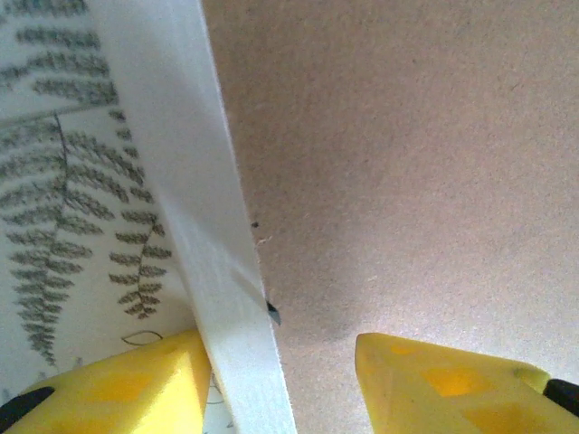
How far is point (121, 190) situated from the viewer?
0.073 metres

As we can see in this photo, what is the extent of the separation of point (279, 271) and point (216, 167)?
0.033 metres

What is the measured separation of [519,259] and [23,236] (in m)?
0.138

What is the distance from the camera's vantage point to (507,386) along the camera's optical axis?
0.209 feet

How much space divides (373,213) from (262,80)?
0.045m

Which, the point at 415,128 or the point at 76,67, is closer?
the point at 76,67

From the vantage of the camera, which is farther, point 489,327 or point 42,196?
point 489,327

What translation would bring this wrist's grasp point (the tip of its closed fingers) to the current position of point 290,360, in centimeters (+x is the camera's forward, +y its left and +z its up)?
(1.1, 0.2, -0.8)

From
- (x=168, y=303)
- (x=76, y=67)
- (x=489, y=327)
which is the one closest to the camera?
(x=76, y=67)

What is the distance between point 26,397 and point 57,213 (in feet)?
0.111

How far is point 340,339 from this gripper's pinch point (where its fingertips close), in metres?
0.018

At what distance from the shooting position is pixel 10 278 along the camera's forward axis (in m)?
0.072

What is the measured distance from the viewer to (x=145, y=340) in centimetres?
8.9

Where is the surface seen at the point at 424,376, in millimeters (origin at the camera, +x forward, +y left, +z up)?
(68, -26, -31)

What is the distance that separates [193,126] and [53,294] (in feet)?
0.158

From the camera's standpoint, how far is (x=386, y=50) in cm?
8.2

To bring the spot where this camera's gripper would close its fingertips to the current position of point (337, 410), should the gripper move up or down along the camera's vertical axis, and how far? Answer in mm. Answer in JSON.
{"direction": "down", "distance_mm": 32}

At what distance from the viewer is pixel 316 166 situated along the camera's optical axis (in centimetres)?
8.7

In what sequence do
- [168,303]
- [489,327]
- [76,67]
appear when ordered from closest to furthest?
1. [76,67]
2. [168,303]
3. [489,327]

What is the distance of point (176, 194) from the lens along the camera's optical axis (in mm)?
72

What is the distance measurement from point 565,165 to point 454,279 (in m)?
0.048

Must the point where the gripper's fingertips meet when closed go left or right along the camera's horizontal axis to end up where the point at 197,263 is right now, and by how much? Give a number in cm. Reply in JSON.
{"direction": "left", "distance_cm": 2.3}

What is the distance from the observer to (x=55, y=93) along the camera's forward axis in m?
0.063

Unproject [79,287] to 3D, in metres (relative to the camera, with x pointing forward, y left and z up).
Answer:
(0.078, 0.047, -0.016)

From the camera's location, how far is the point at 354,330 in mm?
106

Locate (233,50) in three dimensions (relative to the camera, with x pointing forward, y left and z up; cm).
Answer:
(7.1, 1.2, 3.4)

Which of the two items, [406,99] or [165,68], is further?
[406,99]
